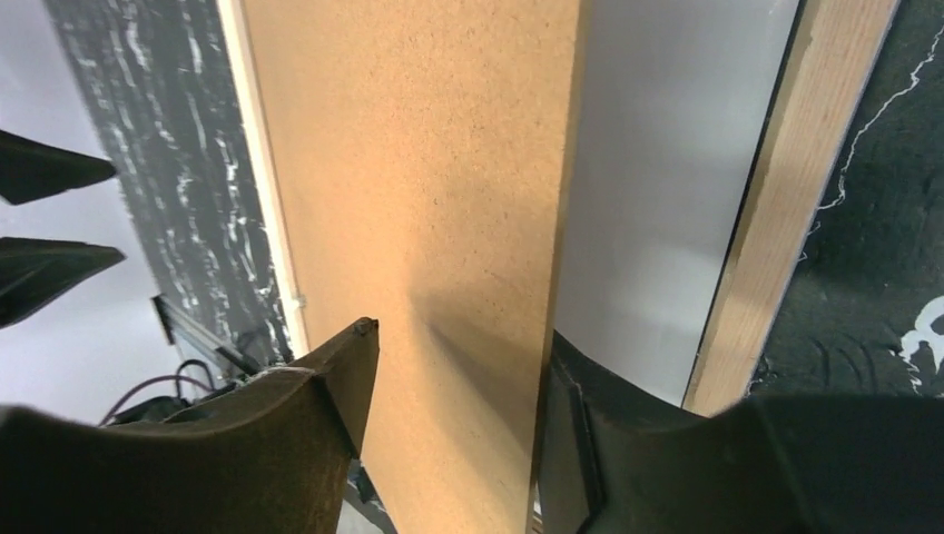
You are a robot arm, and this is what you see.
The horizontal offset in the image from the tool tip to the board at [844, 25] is 112 mm right.
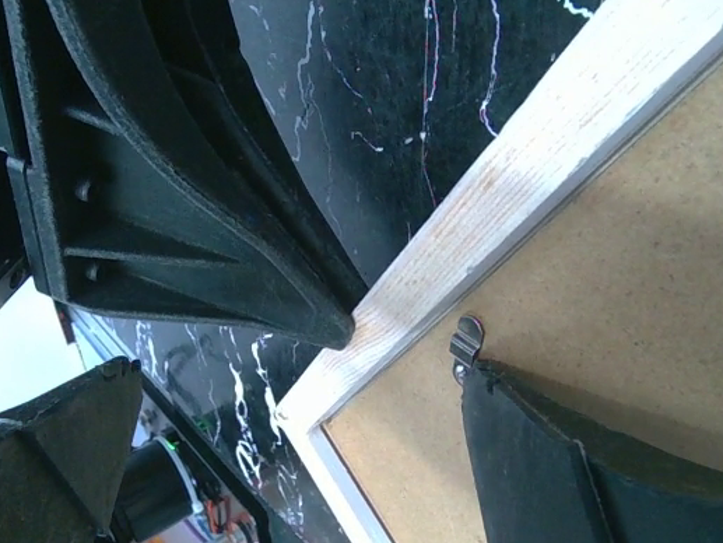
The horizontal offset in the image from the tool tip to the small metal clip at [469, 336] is 42 mm right.
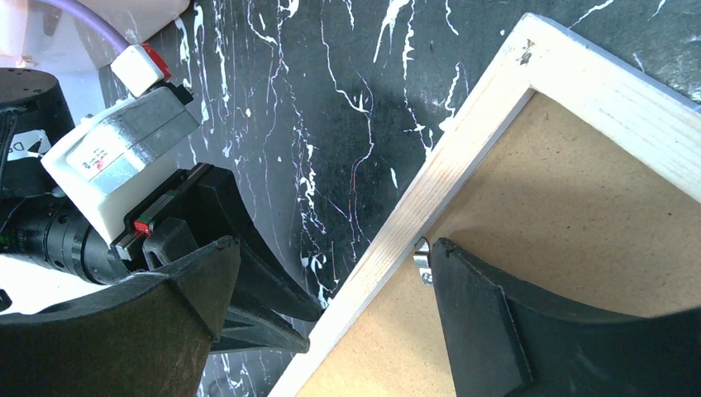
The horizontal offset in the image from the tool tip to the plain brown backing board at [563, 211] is 78 mm right.
